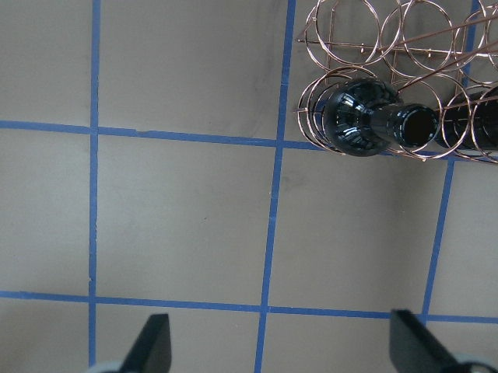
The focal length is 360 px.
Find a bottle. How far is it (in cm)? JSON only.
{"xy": [367, 118], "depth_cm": 29.0}
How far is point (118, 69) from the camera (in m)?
0.46
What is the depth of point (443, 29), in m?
0.46
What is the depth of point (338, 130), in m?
0.32
